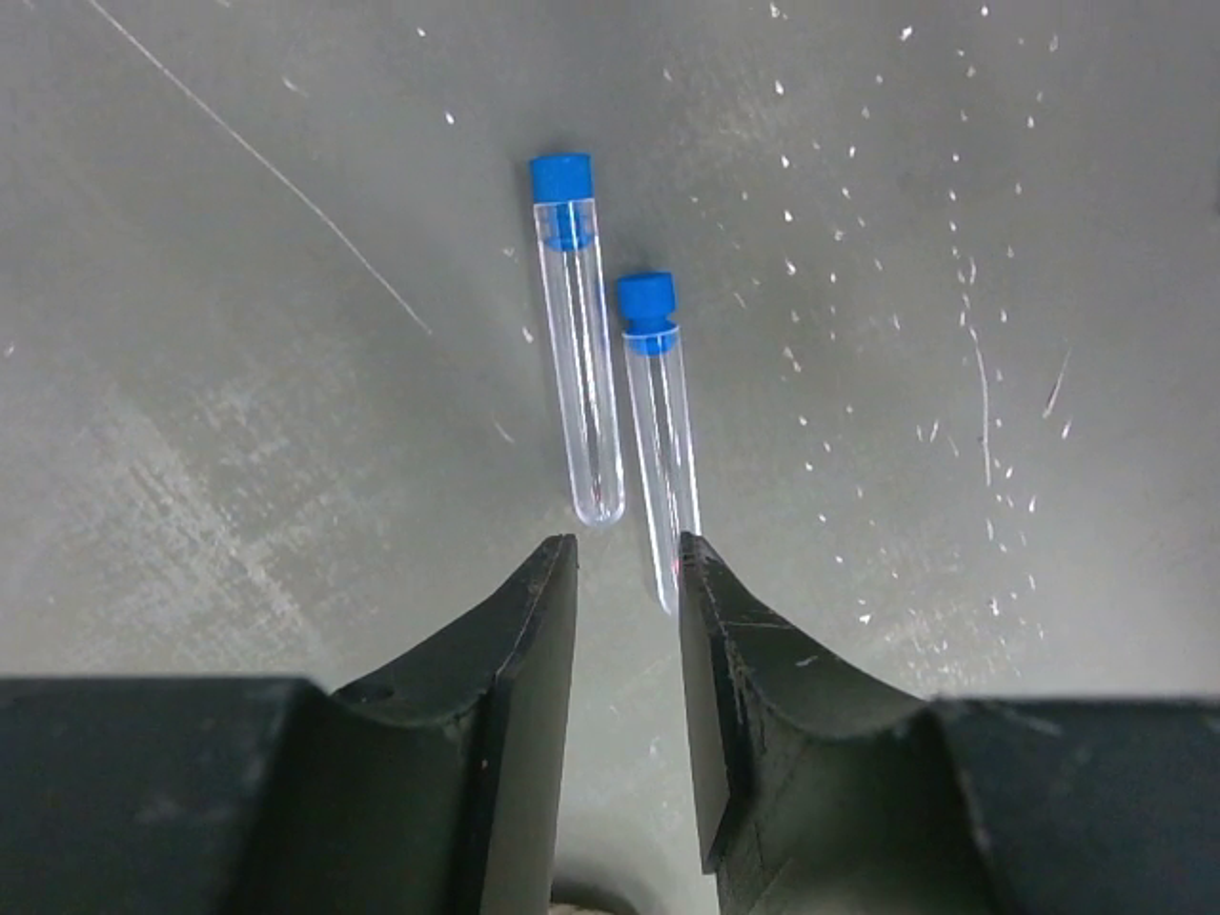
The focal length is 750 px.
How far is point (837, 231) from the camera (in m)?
0.17
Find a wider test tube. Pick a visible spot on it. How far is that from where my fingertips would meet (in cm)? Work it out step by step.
Where the fingertips would meet: pixel (624, 554), depth ≈ 14.9 cm
Wider test tube: pixel (565, 214), depth ≈ 15.6 cm
Forward = object depth − fingertip depth = 15.6 − 14.9 = 0.7 cm
Right of the fingertips ≈ -1.2 cm
Down from the fingertips ≈ -7.0 cm
Distance = √(forward² + right² + down²) = √(0.7² + (-1.2)² + (-7.0)²) = 7.1 cm
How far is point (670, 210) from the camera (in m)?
0.17
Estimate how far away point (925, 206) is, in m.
0.18
